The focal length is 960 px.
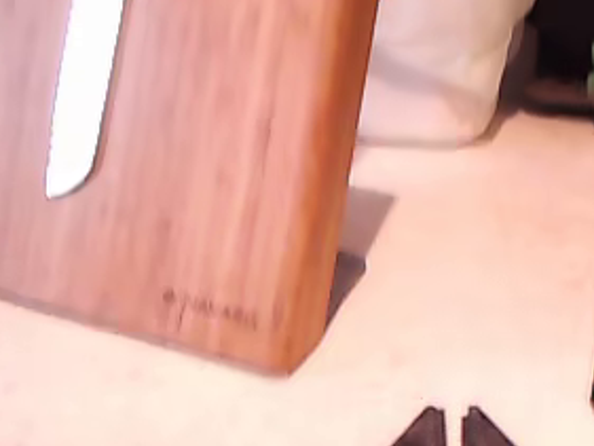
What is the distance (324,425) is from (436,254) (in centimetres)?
16.9

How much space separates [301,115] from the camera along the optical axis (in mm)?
390

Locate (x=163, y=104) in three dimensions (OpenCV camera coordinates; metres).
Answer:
(-0.056, -0.051, 0.425)

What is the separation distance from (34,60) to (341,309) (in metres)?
0.181

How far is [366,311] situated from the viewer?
1.483 ft

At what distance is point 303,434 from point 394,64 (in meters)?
0.345

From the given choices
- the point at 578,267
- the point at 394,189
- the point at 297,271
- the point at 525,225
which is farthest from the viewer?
the point at 394,189

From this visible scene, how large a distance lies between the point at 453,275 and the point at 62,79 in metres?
0.207

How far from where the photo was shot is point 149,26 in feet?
1.403

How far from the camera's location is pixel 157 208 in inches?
16.86

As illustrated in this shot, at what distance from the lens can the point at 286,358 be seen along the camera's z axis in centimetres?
40.0

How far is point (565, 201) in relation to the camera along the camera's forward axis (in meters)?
0.574

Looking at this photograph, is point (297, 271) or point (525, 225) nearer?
point (297, 271)

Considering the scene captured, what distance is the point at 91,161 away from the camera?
445 mm

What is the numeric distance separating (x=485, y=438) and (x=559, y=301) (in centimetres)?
35.9

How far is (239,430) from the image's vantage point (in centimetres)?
36.8

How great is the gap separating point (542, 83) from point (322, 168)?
424 millimetres

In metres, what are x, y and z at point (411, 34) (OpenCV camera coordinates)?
(0.074, -0.124, 0.627)

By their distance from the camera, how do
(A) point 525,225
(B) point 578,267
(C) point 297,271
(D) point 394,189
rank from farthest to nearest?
1. (D) point 394,189
2. (A) point 525,225
3. (B) point 578,267
4. (C) point 297,271

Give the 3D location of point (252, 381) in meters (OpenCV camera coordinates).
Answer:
(-0.018, 0.065, 0.400)

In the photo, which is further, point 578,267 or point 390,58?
point 390,58

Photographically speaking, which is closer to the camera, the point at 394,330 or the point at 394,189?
the point at 394,330

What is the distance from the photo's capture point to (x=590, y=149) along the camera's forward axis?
2.188ft
